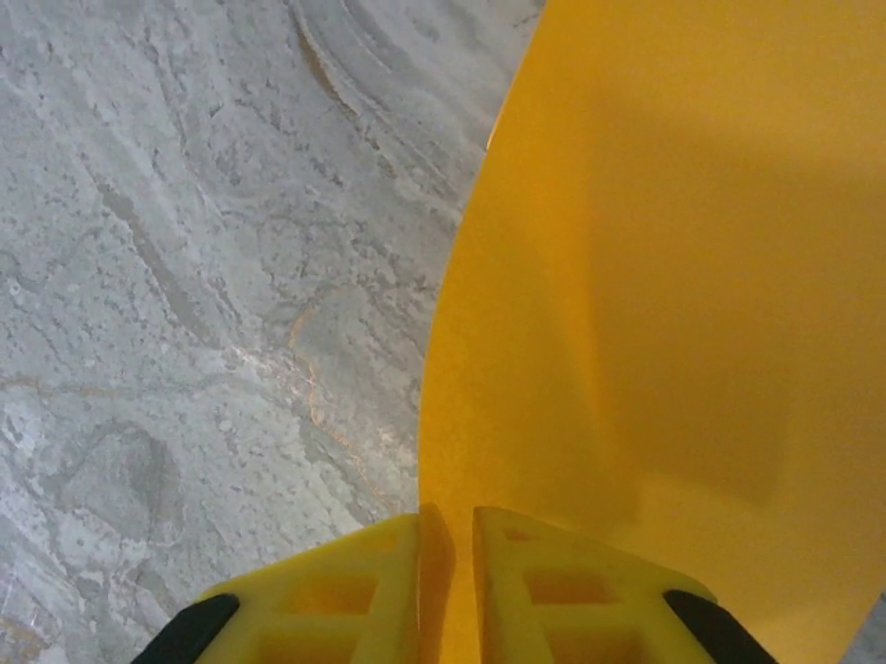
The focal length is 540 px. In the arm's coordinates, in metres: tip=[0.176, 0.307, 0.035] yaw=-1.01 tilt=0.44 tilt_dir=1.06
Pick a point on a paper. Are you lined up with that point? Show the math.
Paper: pixel (665, 277)
Where the gripper would land: (472, 496)
Error right in the picture ~ 0.038 m
Error up in the picture ~ 0.045 m
Picture right, in the arm's axes = (cos(yaw), sin(yaw)) = (cos(-1.01), sin(-1.01)) = (0.532, -0.847)
Picture up, in the arm's axes = (-sin(yaw), cos(yaw)) = (0.847, 0.532)
Move = error right * picture right + error up * picture up = 0.038 * (0.532, -0.847) + 0.045 * (0.847, 0.532) = (0.058, -0.008) m
New position = tip + move = (0.176, 0.307) + (0.058, -0.008) = (0.234, 0.299) m
Distance to move = sqrt(0.058**2 + (-0.008)**2) = 0.059 m
Lined up (within 0.02 m)? 0.059 >= 0.02, so no
